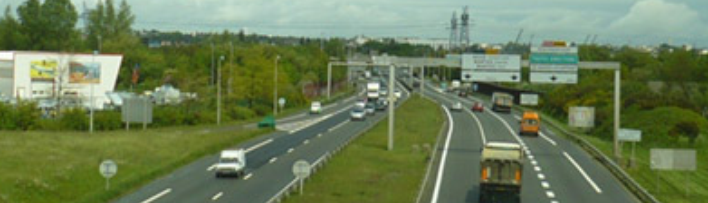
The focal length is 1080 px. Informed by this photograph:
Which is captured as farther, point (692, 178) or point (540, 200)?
point (692, 178)

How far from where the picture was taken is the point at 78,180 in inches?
2309

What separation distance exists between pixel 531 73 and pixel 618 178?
9765mm

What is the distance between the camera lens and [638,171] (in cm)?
6966

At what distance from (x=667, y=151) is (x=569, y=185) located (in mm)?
5690

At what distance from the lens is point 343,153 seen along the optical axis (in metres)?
74.3

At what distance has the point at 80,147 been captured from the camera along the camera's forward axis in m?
74.7

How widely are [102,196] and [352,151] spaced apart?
2777cm

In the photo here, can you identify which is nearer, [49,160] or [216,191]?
[216,191]

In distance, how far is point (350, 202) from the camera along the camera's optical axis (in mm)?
52169

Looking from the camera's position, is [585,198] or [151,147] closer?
[585,198]

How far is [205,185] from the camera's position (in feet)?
189

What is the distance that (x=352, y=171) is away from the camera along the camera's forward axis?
64.9m

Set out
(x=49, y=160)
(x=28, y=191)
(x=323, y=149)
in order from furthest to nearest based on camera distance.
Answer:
(x=323, y=149), (x=49, y=160), (x=28, y=191)

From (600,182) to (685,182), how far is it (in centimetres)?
670

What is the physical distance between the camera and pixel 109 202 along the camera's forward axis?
51.6 meters

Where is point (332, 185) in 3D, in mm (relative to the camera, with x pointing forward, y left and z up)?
(57578, 1166, -4480)

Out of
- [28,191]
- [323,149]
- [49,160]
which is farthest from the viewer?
[323,149]

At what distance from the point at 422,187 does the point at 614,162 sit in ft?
71.3

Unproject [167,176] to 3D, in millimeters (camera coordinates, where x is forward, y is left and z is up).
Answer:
(61074, 10592, -4265)

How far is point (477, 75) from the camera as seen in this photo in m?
72.4

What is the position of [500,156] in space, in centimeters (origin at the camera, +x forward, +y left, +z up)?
(5144, -690, -261)

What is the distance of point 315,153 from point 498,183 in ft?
87.4
